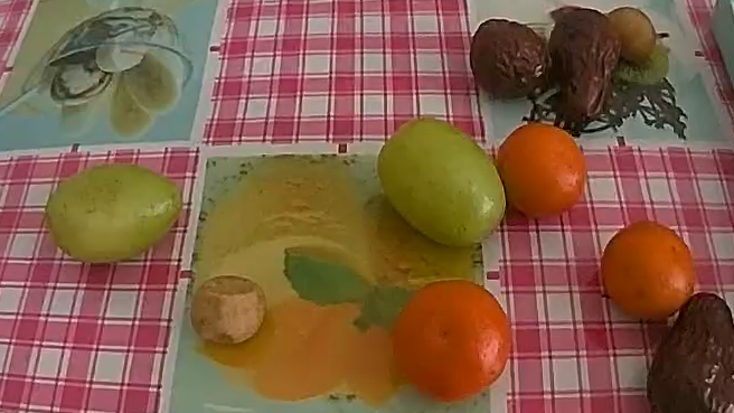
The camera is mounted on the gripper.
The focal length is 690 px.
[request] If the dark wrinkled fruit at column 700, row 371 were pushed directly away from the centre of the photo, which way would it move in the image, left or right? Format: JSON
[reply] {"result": "right"}
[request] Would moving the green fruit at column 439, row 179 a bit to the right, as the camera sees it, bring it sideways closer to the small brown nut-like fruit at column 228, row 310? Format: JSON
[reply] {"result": "no"}
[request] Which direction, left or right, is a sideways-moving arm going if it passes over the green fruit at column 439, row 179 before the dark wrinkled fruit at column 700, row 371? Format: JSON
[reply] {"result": "right"}
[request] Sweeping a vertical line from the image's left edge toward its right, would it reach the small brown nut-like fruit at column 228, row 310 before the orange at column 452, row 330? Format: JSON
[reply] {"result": "yes"}
